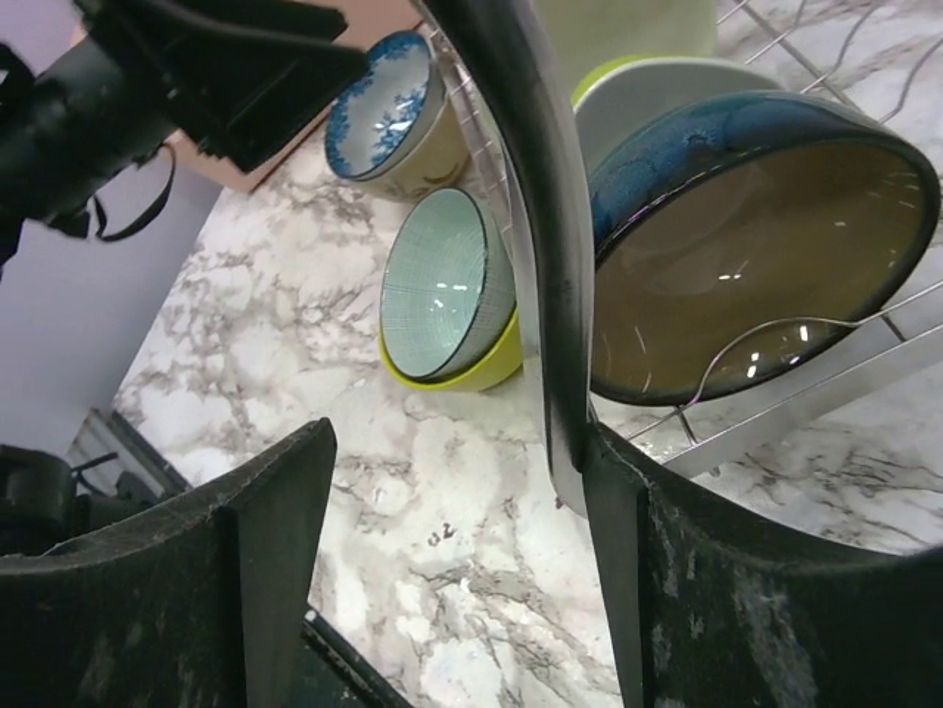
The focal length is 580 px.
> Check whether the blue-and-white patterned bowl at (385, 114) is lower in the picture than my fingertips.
No.
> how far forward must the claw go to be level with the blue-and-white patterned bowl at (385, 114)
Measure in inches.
The blue-and-white patterned bowl at (385, 114): 14.5 inches.
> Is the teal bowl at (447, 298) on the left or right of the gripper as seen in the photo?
Left!
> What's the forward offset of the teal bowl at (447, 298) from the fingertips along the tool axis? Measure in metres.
The teal bowl at (447, 298) is 0.186 metres ahead.
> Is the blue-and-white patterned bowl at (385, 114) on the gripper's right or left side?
I'd say left.
